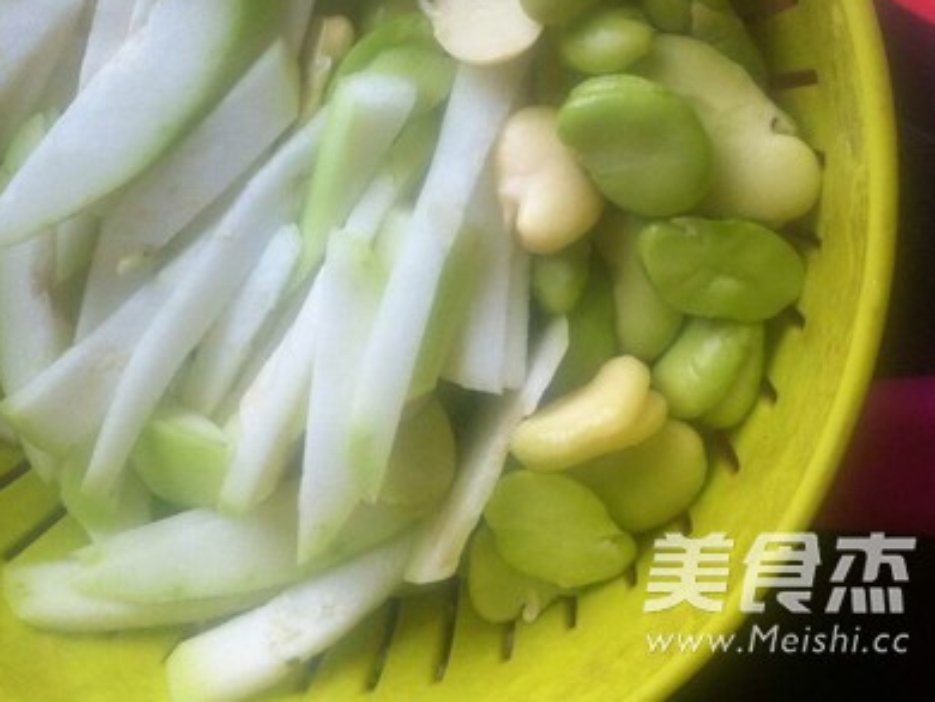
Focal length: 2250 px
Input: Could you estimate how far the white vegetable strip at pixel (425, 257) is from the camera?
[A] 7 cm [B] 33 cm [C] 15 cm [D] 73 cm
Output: B
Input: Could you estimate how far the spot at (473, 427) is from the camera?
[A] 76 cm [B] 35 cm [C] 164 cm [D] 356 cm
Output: B
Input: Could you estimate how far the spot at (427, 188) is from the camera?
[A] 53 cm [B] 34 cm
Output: B
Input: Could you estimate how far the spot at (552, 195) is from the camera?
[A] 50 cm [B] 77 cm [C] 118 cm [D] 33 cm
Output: D
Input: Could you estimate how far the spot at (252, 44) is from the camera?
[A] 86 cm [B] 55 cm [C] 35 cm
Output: C
